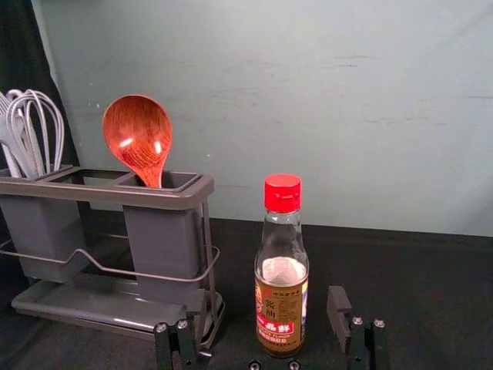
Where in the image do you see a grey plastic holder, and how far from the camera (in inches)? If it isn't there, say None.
[151, 197], 10 in
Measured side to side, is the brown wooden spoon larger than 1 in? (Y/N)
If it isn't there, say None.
Y
